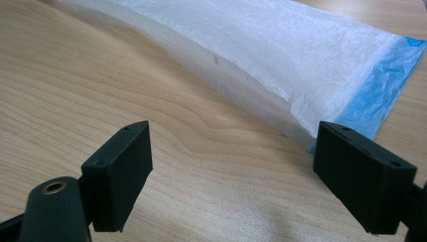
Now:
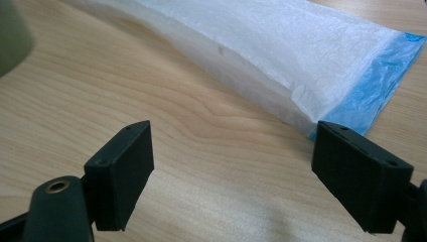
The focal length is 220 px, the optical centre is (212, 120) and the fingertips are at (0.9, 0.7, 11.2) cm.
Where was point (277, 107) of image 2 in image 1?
[276, 118]
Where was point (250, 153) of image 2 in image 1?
[248, 169]
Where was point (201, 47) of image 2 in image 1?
[196, 56]
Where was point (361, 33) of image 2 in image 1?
[360, 38]
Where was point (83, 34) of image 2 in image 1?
[75, 42]
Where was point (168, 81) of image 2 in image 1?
[162, 91]
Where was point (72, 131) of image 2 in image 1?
[61, 147]
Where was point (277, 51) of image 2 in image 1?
[275, 59]
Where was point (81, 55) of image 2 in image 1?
[72, 65]
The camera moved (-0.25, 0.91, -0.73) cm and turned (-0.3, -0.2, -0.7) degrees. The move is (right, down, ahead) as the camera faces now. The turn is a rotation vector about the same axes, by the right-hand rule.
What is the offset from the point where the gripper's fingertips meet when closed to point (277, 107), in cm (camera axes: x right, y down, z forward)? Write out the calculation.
Match in image 1: (276, 118)
Lens distortion: small
With the camera's turn undone = (276, 118) rotated by (0.3, 0.2, 0.7) degrees = (277, 118)
Shift in y = 118 - 107 = 11 px
Pixels from centre = 118 - 120 = -2 px
Depth = (focal length * move down - pixels from centre * move ahead) / shift = (220 * 0.91 - (-2) * (-0.73)) / 11 = (200.2 - 1.46) / 11 = 198.74 / 11 = 18.1 cm
Right of the camera = (x - centre x) * depth / focal length = (277 - 212) * 18.1 / 220 = 5.3 cm
Down from the camera = (y - centre y) * depth / focal length = (107 - 120) * 18.1 / 220 = -1.1 cm
From the fingertips = (right, down, depth) - fingertips = (5.3, -1.1, 18.1) - (0.9, 0.7, 11.2) = (4.4, -1.8, 6.9) cm
Is that point where the fingertips would close? no
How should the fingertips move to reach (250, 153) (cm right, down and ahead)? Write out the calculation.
Match in image 1: (248, 169)
Lens distortion: small
With the camera's turn undone = (248, 169) rotated by (0.3, 0.2, 0.7) degrees = (248, 168)
Shift in y = 168 - 153 = 15 px
Pixels from centre = 168 - 120 = 48 px
Depth = (focal length * move down - pixels from centre * move ahead) / shift = (220 * 0.91 - 48 * (-0.73)) / 15 = (200.2 - (-35.04)) / 15 = 235.24 / 15 = 15.7 cm
Right of the camera = (x - centre x) * depth / focal length = (250 - 212) * 15.7 / 220 = 2.7 cm
Down from the camera = (y - centre y) * depth / focal length = (153 - 120) * 15.7 / 220 = 2.4 cm
From the fingertips = (right, down, depth) - fingertips = (2.7, 2.4, 15.7) - (0.9, 0.7, 11.2) = (1.8, 1.7, 4.5) cm
Is that point where the fingertips would close? no
